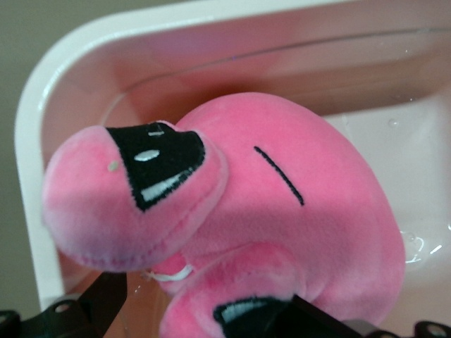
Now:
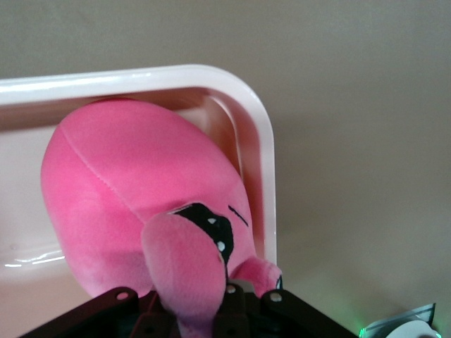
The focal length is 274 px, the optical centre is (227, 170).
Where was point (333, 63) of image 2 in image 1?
out of view
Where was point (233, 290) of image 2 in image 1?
on the gripper
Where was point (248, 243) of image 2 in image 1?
moved
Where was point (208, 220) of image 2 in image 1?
moved
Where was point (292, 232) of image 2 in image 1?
out of view
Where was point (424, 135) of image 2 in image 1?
out of view
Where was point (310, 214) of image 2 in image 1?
out of view
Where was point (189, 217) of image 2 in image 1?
moved
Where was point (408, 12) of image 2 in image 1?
out of view
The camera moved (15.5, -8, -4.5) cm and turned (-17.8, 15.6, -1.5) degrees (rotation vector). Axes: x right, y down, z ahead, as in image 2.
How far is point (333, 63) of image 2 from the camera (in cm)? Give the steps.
Match in image 1: out of view, so can't triangulate
Depth by eye ≈ 35.7 cm
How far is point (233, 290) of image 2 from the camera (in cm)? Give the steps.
Match in image 1: it moves with the camera, so can't triangulate
Depth by eye ≈ 11.6 cm
